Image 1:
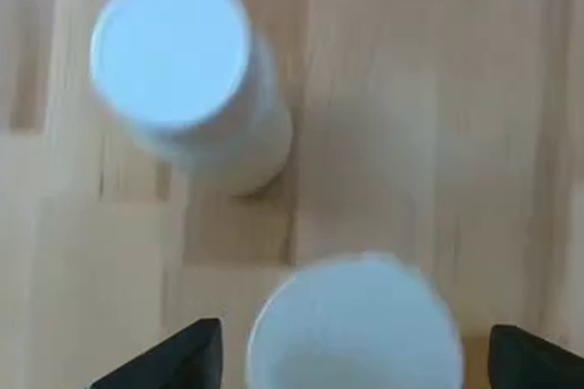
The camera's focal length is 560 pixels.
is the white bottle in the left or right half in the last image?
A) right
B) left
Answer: B
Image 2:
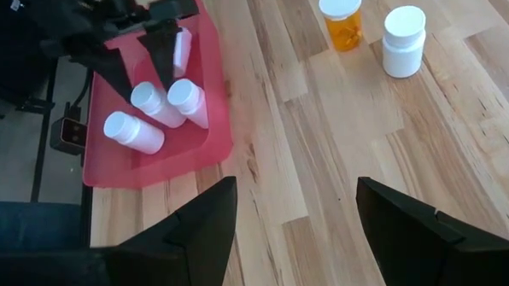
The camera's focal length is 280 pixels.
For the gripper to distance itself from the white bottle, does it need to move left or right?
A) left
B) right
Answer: A
